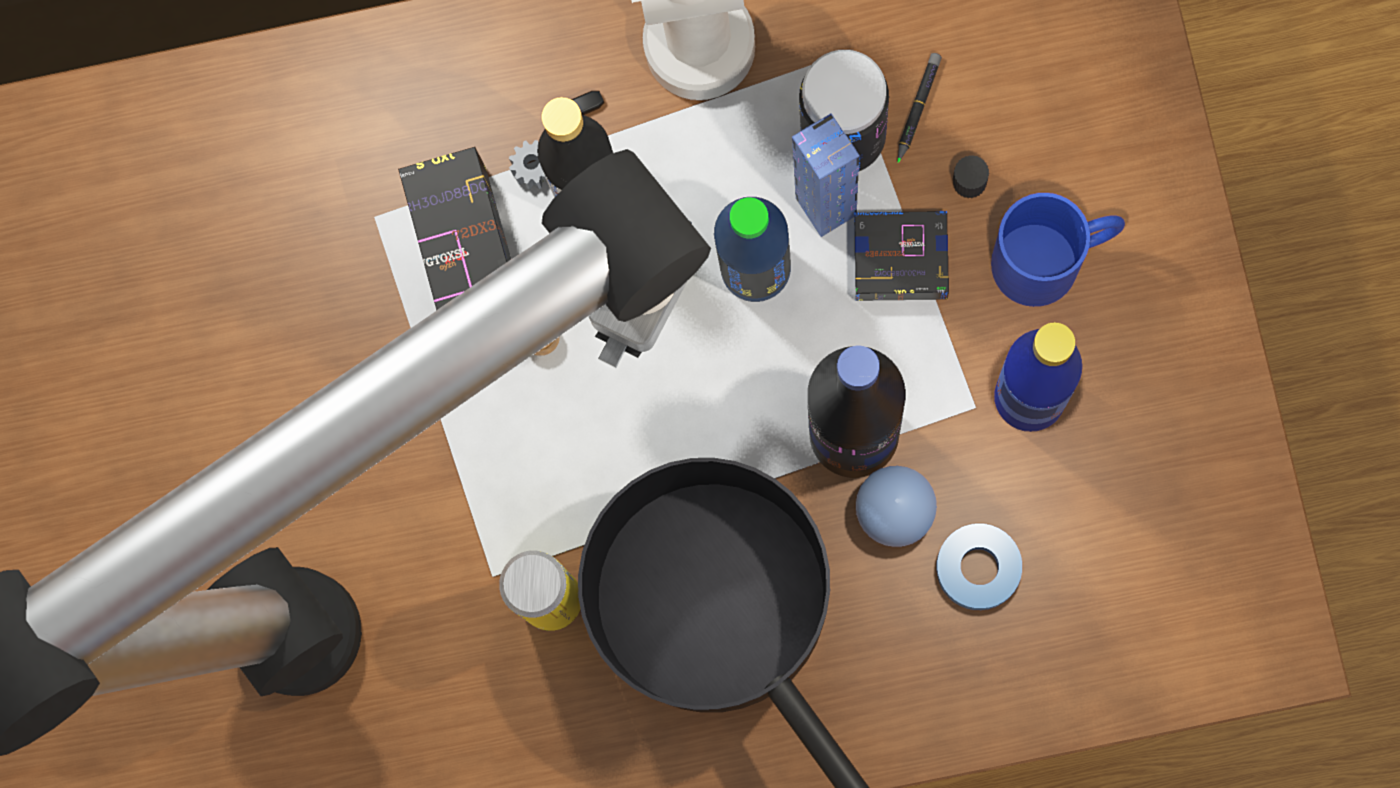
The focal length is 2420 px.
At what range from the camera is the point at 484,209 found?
2024mm

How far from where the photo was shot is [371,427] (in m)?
1.576

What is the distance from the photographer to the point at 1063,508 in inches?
79.54

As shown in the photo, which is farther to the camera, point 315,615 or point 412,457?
point 412,457

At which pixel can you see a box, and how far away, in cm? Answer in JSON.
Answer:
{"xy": [454, 222], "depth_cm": 202.3}

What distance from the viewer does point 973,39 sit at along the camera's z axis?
82.57 inches

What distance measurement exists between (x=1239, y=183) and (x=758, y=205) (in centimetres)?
111.2

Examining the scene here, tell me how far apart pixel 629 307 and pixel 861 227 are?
1.460 feet

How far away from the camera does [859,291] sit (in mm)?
2031

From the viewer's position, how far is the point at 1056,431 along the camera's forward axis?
203.2 cm

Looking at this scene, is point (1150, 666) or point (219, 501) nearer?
point (219, 501)

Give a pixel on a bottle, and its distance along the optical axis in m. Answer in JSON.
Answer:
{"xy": [1038, 378], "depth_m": 1.868}

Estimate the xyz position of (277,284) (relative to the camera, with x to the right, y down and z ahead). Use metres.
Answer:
(-0.366, -0.095, 2.091)

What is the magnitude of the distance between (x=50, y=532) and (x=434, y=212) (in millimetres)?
430

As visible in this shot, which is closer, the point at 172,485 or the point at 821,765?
the point at 821,765

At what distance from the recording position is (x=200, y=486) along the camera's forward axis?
155.3 cm

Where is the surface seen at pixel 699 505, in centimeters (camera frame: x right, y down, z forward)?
(0.0, 9.4, 203.1)

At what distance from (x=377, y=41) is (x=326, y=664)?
0.550 metres

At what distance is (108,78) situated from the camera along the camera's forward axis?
2133 millimetres
